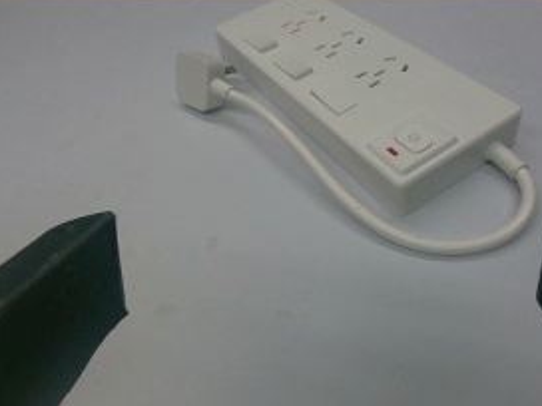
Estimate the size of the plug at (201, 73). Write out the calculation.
True size ≈ 3.6 cm
Edges: (193, 105), (207, 55)
Size in pixels = sqrt((207 - 193)^2 + (105 - 55)^2) = 52 px
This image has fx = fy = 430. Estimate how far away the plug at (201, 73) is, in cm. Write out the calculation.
Distance = focal length * true size / size in pixels = 430 * 3.6 / 52 = 29.8 cm
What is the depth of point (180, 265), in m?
0.224
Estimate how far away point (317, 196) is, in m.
0.240
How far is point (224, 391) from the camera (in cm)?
17.9
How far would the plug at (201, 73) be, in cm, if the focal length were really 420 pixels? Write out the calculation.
Distance = focal length * true size / size in pixels = 420 * 3.6 / 52 = 29.1 cm
